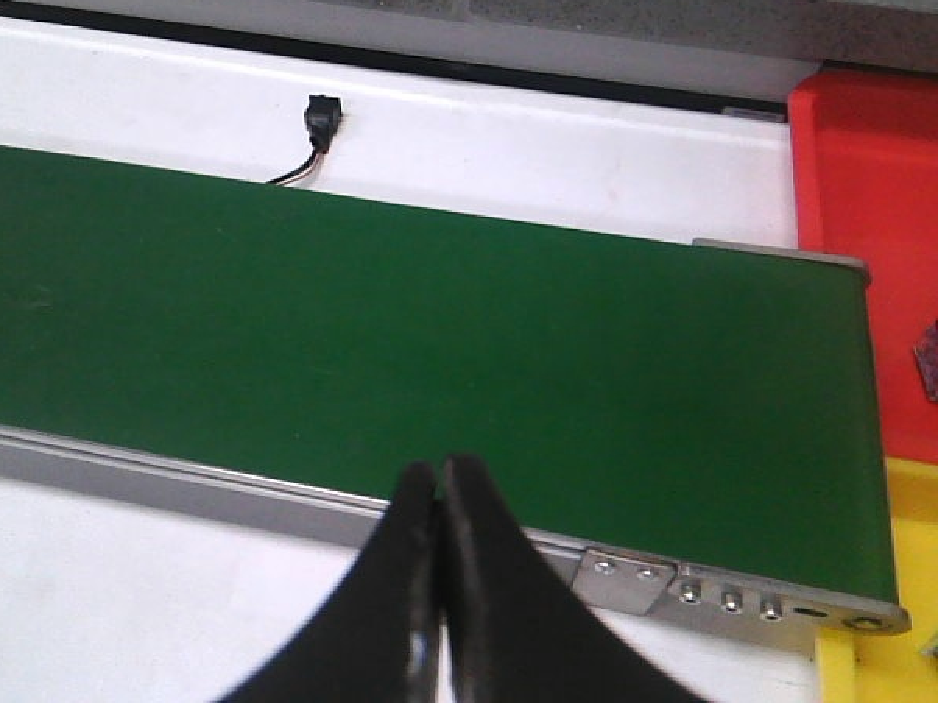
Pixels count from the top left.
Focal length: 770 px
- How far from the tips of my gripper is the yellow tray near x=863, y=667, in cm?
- ~29.1 centimeters.
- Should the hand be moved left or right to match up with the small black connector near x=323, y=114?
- Left.
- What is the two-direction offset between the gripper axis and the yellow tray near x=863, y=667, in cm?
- 17.3 centimeters right, then 17.9 centimeters down.
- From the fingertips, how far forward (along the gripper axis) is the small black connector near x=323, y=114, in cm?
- ~41.0 centimeters.
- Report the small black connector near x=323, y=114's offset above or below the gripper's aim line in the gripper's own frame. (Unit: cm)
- 1.5 centimeters up.
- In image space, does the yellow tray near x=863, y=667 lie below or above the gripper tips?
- Below.
